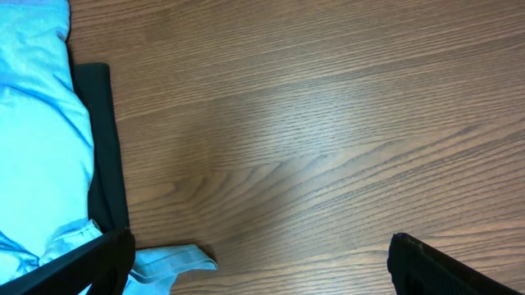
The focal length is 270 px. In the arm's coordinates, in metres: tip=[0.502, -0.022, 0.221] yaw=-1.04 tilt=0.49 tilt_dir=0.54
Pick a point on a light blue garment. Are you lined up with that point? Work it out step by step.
Light blue garment: pixel (46, 139)
Where the gripper would land: (262, 182)
Offset right in the image ≈ -0.249 m
Offset up in the image ≈ 0.046 m
Image right, in the arm's axes = (cos(yaw), sin(yaw)) = (cos(-1.04), sin(-1.04)) = (0.506, -0.862)
Image up, in the arm's axes = (-sin(yaw), cos(yaw)) = (0.862, 0.506)
Move = offset right * image right + offset up * image up = -0.249 * (0.506, -0.862) + 0.046 * (0.862, 0.506) = (-0.086, 0.238) m
Target = tip + move = (0.502, -0.022) + (-0.086, 0.238) = (0.416, 0.216) m
Distance to move = sqrt((-0.086)^2 + 0.238^2) = 0.253 m
Lined up (within 0.02 m)? 0.253 >= 0.02, so no
